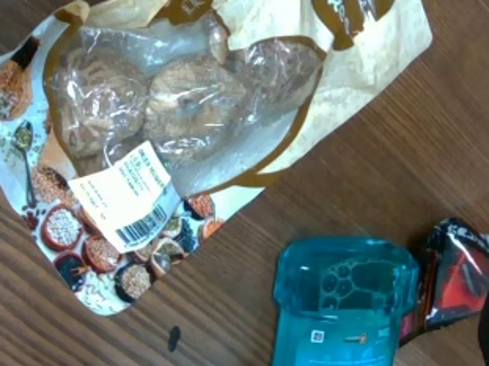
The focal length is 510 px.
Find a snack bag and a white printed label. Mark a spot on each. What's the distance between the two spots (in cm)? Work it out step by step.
Snack bag: at (172, 88), depth: about 21.1 cm
White printed label: at (126, 193), depth: about 21.7 cm
Offset in the image plane: about 4.8 cm
Depth offset = 21.7 - 21.1 = 0.6 cm
Straight-line distance = sqrt(offset in the image plane^2 + depth offset^2) = sqrt(4.8^2 + 0.6^2) = 4.8 cm
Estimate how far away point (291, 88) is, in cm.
23.7
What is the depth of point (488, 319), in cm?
9.2
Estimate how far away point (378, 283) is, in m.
0.27
